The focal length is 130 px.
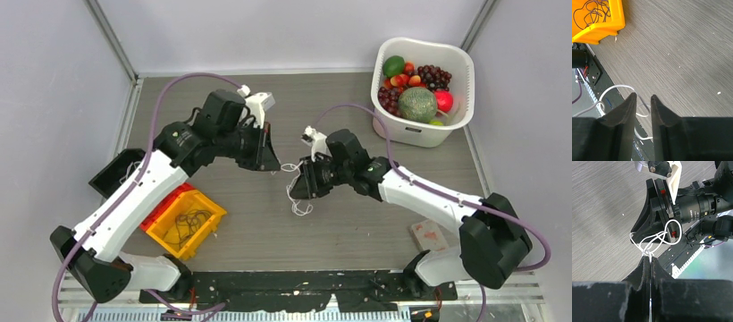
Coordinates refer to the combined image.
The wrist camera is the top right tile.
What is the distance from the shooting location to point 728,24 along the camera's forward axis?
19.9 cm

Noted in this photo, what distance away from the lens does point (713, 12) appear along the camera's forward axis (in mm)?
209

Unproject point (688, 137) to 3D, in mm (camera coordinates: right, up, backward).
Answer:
(9, -14, -32)

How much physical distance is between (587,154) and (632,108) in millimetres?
69

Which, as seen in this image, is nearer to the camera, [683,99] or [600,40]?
[683,99]

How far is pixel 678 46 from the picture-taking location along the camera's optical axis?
249mm

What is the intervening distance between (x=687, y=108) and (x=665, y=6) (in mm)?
200

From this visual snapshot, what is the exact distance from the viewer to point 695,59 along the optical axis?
0.23 m

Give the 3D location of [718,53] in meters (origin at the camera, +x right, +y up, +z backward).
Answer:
(0.103, 0.043, -0.212)

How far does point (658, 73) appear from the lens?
11.05 inches

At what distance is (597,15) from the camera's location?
37.5 centimetres

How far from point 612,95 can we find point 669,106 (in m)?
0.19

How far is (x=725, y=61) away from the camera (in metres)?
0.21

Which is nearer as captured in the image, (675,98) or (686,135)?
(686,135)

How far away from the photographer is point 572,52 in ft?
1.26

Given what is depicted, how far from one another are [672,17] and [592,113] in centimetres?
40.3

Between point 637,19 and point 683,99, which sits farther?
point 637,19
